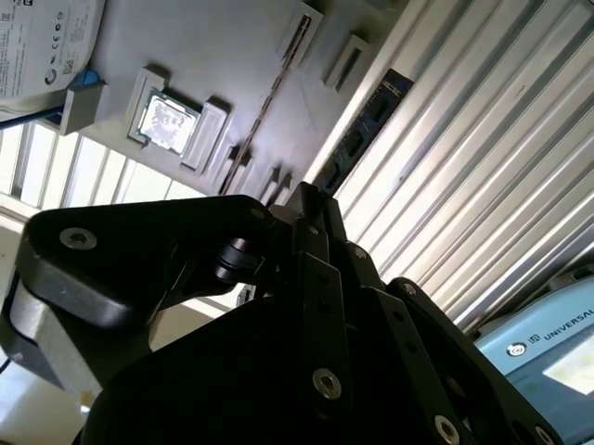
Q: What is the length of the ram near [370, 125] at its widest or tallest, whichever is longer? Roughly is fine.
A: 5 cm
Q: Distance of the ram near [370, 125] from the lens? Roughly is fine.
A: 14 cm
